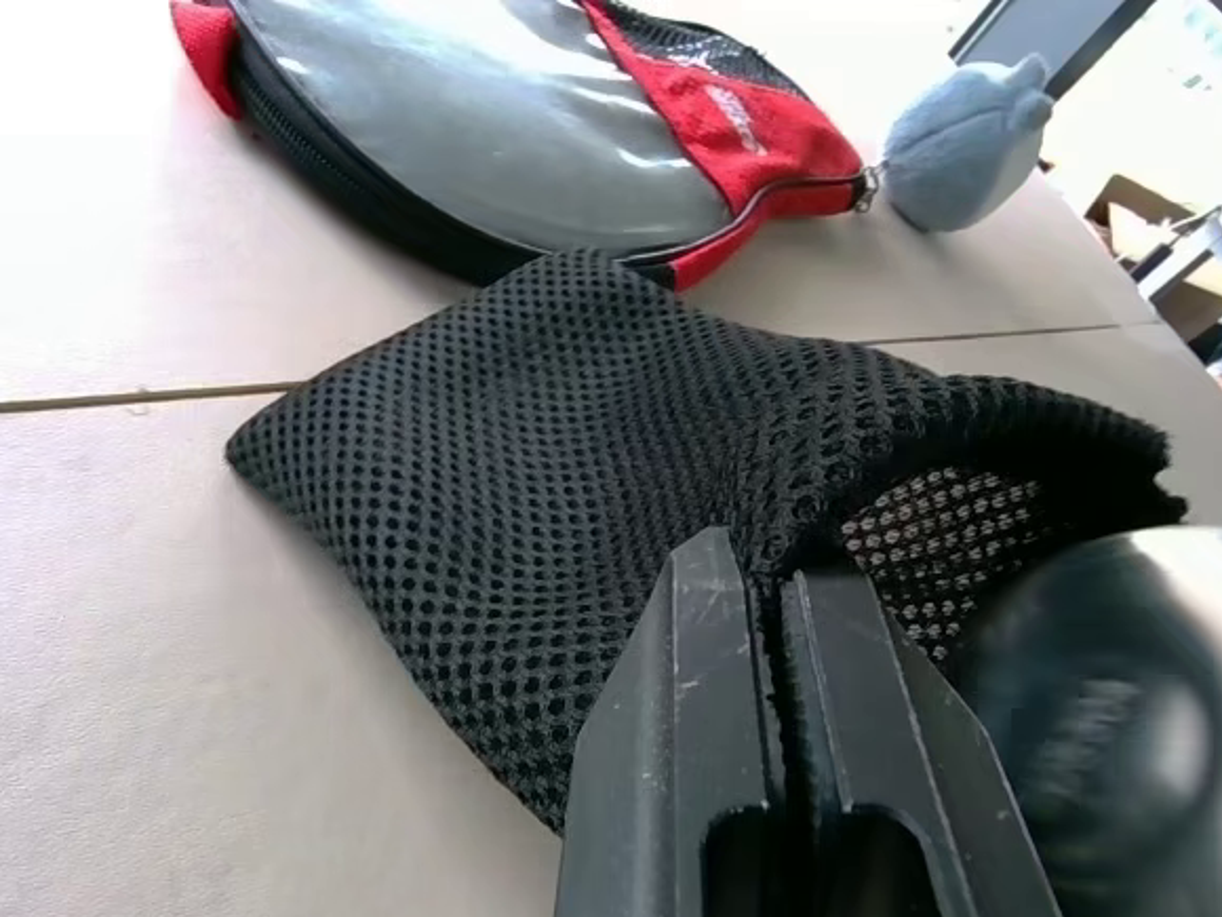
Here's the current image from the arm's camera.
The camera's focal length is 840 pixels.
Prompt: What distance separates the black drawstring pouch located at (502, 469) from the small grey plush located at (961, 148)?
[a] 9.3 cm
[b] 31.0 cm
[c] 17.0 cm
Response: b

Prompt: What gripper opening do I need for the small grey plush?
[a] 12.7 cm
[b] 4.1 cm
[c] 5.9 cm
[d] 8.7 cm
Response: d

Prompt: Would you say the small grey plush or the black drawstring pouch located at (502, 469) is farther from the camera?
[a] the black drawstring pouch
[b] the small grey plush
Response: b

